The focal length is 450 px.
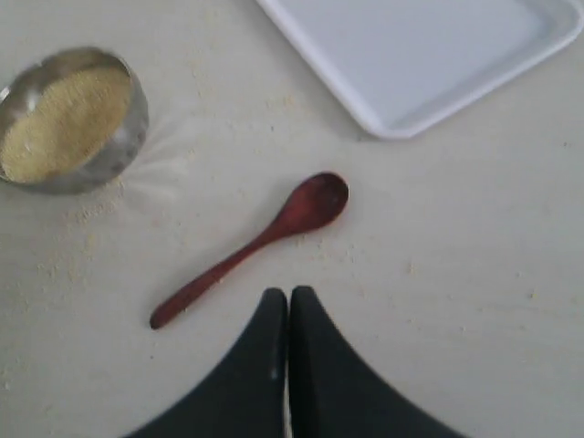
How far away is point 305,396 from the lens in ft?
0.252

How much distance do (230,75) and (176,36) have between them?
0.292 feet

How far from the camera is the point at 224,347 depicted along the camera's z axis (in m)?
0.318

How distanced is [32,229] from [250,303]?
0.220 meters

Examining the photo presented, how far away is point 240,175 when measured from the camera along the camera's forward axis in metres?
0.374

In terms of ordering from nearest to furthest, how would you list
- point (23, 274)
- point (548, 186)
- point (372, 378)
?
point (372, 378) → point (548, 186) → point (23, 274)

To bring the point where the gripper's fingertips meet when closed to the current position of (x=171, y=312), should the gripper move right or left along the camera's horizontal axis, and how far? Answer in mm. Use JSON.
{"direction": "left", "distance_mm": 86}

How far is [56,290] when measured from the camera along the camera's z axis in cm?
37.1

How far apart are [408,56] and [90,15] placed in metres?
0.361

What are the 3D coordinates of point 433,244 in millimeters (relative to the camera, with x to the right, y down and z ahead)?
(99, 30, 310)

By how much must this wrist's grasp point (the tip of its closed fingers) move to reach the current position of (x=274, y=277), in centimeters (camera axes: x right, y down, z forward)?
(-1.1, 2.5, 20.9)

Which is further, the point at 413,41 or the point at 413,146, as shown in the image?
the point at 413,41

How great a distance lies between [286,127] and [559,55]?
0.717ft

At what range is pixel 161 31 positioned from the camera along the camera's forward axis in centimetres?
47.3

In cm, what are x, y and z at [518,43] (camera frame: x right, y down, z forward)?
(18.1, -12.4, 36.0)

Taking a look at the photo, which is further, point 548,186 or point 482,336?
point 548,186

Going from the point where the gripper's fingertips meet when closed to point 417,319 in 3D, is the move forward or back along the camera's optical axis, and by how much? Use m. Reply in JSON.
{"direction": "forward", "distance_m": 0.173}

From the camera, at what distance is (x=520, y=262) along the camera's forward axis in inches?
11.50

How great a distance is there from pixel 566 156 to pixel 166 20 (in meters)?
0.395

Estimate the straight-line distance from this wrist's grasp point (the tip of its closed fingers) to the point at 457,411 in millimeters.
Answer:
200

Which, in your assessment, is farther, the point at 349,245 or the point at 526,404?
the point at 349,245

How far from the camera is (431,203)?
1.059ft

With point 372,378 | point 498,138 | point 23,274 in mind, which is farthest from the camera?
point 23,274

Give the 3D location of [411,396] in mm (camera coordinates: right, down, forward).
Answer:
(74, 120, 277)

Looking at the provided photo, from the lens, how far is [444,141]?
340mm

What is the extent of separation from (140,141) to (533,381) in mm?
324

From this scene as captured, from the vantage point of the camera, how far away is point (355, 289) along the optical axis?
1.020 feet
